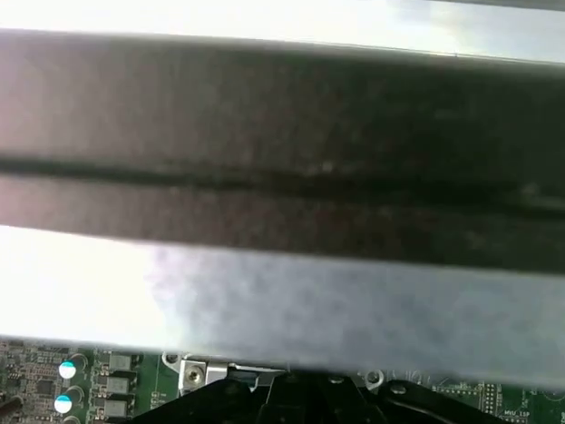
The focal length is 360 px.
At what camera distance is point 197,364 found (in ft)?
0.54

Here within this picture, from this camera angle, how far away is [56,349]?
0.17m

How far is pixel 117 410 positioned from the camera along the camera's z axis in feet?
0.53

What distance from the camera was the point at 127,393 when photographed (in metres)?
0.16

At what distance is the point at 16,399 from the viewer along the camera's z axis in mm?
167

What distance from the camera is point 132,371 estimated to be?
16.8cm

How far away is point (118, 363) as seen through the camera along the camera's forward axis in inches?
6.39

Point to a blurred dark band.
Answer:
(285,146)
